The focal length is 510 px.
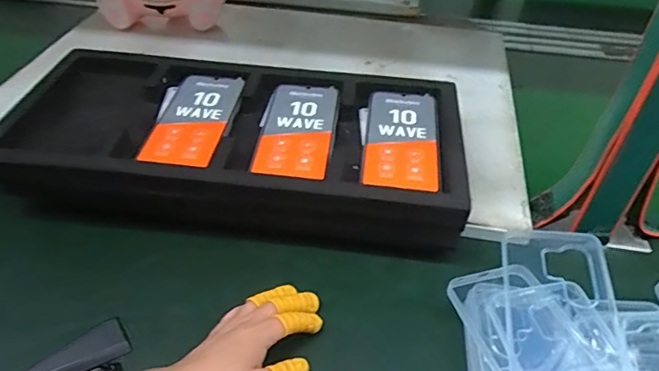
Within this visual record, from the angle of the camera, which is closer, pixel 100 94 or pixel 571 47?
pixel 100 94

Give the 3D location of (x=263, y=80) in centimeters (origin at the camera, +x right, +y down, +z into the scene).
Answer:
(-8.1, -12.8, 62.5)

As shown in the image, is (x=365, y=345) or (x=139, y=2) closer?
(x=365, y=345)

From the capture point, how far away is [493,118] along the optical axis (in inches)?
26.69

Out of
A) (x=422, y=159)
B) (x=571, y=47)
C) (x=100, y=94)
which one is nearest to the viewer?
(x=422, y=159)

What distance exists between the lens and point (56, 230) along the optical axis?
550 millimetres

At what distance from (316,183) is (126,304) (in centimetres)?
21.5

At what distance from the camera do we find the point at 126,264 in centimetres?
51.9

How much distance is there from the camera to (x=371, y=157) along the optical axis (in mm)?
527

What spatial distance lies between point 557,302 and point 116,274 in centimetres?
41.3

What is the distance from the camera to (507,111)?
2.278 feet

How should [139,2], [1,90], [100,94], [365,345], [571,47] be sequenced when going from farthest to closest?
1. [571,47]
2. [139,2]
3. [1,90]
4. [100,94]
5. [365,345]

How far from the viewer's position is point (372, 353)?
1.481ft

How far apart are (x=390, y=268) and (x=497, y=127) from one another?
270 millimetres

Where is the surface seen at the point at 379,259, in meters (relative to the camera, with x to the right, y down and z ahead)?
(0.051, 0.076, 0.522)

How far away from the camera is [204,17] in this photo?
0.832 metres

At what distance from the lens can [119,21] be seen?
32.27 inches

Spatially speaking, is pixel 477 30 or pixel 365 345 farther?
pixel 477 30

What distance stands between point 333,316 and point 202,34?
547 millimetres

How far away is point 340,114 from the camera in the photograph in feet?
1.948

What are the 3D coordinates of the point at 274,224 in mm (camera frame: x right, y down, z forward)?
(-56, 40, 516)

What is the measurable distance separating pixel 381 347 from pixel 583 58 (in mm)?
658

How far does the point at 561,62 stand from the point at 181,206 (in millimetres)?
676
